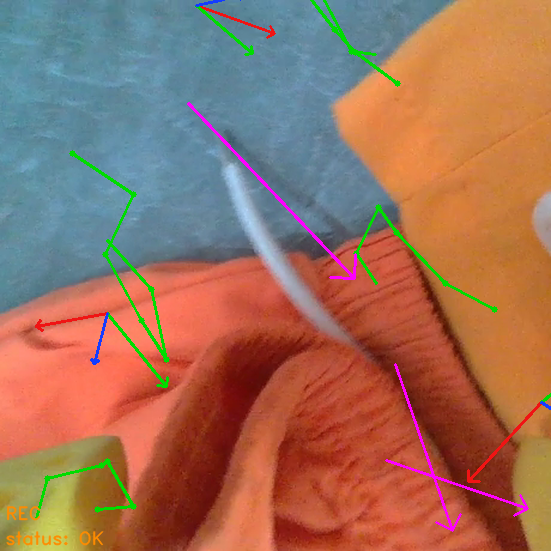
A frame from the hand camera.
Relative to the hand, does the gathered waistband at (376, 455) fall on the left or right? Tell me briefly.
I'd say right.
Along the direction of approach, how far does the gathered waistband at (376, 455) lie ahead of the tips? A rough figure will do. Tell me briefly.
That'd be 3 centimeters.
